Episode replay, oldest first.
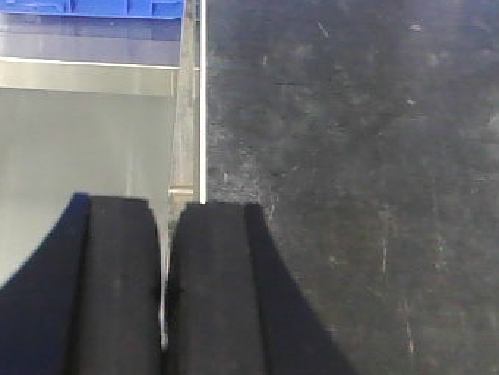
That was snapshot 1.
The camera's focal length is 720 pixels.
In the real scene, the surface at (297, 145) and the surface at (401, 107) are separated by 4.7 cm, point to point.
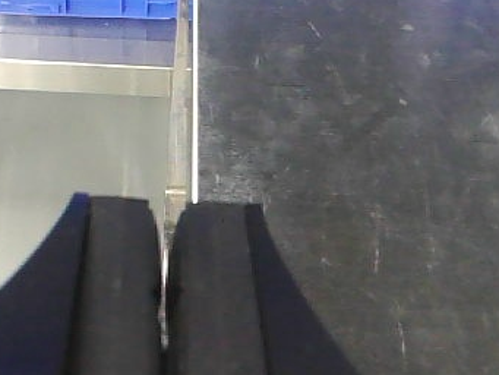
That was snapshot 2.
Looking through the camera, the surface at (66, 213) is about 11.0 cm away.
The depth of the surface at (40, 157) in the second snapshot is 115.8 cm.
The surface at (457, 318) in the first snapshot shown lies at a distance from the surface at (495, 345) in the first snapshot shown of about 1.4 cm.
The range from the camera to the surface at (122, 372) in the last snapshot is 8.6 cm.
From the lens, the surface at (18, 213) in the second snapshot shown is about 110.9 cm away.
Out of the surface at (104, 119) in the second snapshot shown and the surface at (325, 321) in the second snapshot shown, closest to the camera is the surface at (325, 321) in the second snapshot shown.
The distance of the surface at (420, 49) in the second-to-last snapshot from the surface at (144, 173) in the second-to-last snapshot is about 89.3 cm.
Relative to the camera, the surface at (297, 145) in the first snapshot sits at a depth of 28.4 cm.
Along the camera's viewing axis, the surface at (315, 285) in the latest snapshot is 26.0 cm out.
